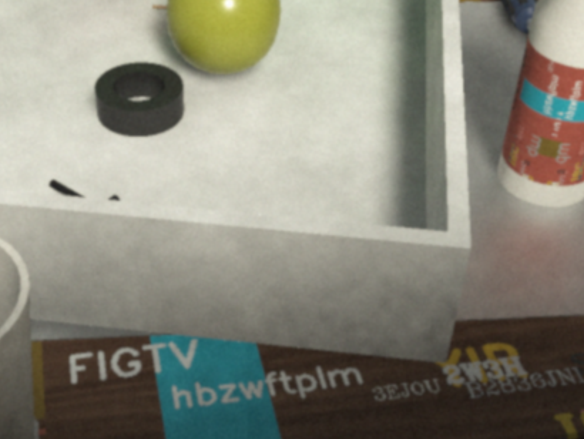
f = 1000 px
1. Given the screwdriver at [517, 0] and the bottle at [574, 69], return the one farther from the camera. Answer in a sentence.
I'd go with the screwdriver.
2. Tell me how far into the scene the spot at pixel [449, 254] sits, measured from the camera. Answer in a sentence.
The camera is 44.3 centimeters from the spot at pixel [449, 254].
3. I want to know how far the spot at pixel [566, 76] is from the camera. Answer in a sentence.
It's 52.9 centimeters away.
